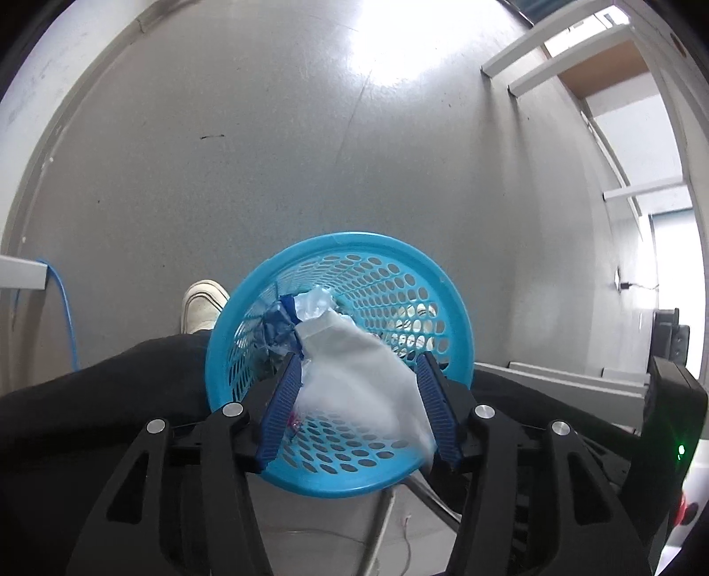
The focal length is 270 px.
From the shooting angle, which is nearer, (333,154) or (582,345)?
(333,154)

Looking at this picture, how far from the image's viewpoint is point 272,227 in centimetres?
44.7

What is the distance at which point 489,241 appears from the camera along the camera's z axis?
63.4 cm

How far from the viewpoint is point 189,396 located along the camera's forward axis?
172 millimetres

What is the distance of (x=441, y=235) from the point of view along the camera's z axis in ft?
1.888

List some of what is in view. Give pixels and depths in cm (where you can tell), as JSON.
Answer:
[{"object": "white tissue", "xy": [359, 377]}, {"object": "smooth grey floor", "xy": [266, 155], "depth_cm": 44.2}, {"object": "pale shoe", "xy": [202, 306], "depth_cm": 35.3}]

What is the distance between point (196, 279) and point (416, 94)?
68.6 cm

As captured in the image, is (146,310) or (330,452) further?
(146,310)

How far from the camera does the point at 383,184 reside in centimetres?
52.7

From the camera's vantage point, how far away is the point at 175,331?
38.0 centimetres

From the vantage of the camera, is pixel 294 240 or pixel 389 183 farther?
pixel 389 183

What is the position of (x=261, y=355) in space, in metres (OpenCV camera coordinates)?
(-0.127, 0.081, 0.338)

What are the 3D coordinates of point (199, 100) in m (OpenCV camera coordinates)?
(-0.329, -0.401, 0.385)

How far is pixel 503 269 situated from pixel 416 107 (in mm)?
482

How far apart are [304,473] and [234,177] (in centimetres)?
46.7

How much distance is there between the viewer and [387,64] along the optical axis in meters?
0.545

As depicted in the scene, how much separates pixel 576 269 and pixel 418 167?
2.722ft

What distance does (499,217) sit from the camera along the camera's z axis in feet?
2.145
